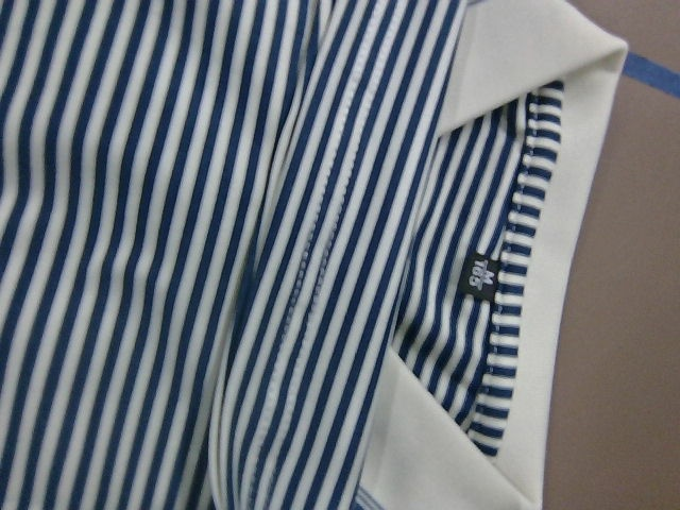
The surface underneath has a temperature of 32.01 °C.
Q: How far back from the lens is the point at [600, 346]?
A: 7.1 in
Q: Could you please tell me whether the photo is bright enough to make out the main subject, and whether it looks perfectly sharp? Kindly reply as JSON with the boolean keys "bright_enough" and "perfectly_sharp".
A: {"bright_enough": true, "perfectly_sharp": false}
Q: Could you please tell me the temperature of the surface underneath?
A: 32.01 °C
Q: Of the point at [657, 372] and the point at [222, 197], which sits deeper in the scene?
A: the point at [657, 372]
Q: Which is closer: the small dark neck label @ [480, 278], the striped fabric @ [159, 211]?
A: the striped fabric
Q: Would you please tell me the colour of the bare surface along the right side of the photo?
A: Dull brown
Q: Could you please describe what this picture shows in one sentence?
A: A blue and white striped shirt with an off-white collar and a small dark neck label lies on a brownish surface.
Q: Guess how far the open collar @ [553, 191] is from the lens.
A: 6.5 in
